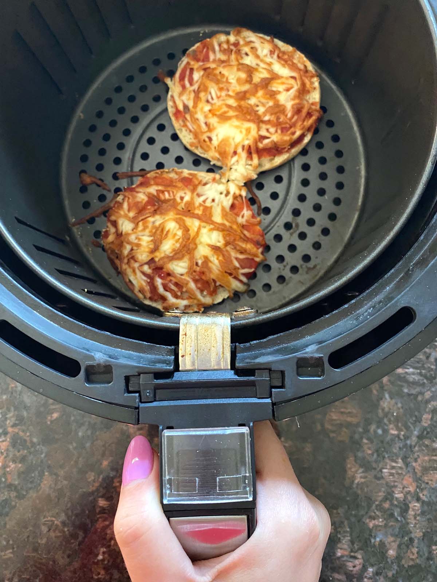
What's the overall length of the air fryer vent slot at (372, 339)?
4.6 cm
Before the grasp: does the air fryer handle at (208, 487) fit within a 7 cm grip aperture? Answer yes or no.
Yes
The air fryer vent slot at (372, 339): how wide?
0.8 cm
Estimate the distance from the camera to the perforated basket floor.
38.3 cm
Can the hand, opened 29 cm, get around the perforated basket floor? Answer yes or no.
Yes
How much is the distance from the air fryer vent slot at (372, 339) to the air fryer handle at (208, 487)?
10.0 cm
